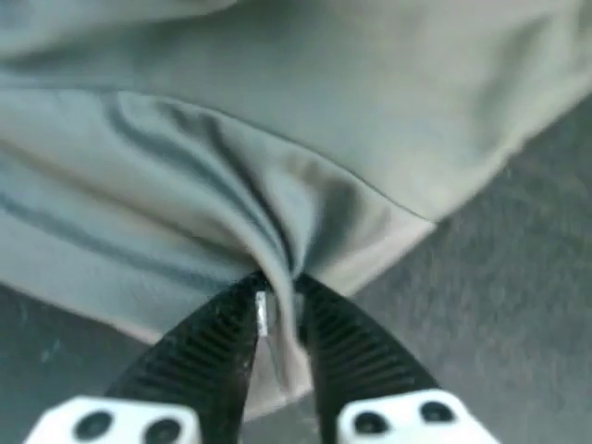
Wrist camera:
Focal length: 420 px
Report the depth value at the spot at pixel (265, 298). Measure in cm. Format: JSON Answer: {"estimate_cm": 12.0}
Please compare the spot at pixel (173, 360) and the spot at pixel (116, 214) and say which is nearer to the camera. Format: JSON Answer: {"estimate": "spot at pixel (173, 360)"}
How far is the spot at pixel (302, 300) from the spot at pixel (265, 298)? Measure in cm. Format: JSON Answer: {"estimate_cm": 1.1}
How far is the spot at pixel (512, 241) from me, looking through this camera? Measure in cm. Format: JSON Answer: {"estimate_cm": 12.0}
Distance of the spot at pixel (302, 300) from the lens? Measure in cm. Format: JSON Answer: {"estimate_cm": 11.7}
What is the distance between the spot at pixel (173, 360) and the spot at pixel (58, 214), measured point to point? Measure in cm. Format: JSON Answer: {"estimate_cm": 6.1}
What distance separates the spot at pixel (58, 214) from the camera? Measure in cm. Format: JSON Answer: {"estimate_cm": 12.1}
